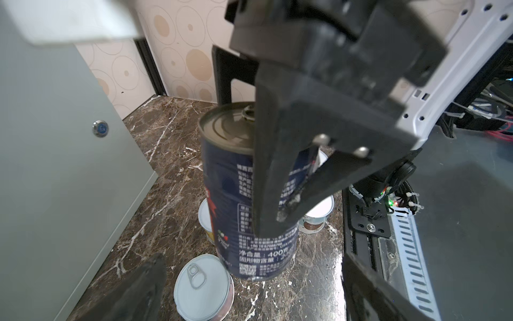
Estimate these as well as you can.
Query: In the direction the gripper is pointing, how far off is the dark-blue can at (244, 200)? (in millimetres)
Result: 15
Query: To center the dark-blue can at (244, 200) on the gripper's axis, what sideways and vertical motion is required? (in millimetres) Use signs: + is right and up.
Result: (-4, 27)
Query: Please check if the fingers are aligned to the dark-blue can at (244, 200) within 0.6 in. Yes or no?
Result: No.
